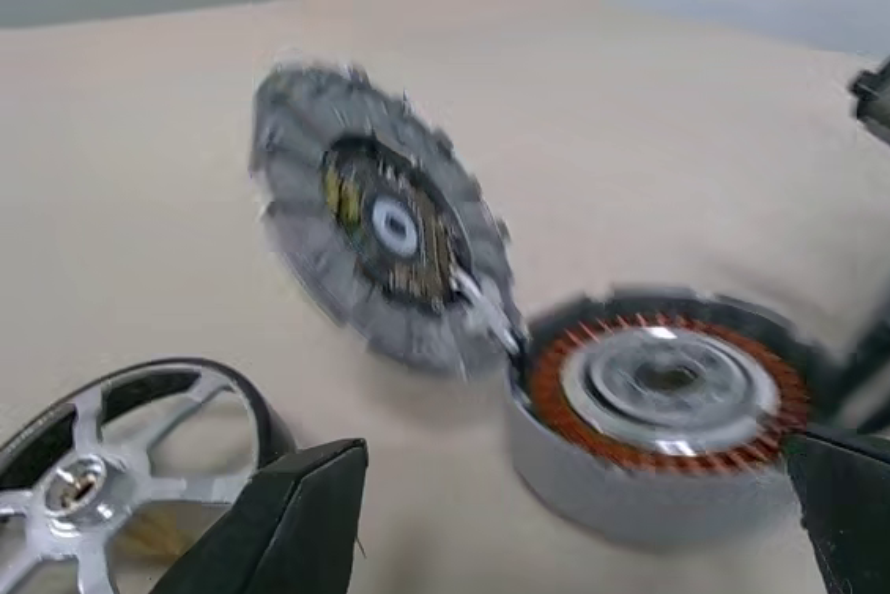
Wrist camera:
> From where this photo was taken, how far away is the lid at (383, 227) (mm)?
152 millimeters
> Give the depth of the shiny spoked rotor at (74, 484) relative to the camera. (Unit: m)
0.127 meters
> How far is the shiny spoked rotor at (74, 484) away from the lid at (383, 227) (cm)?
8.7 centimeters
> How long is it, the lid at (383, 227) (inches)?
3.3 inches
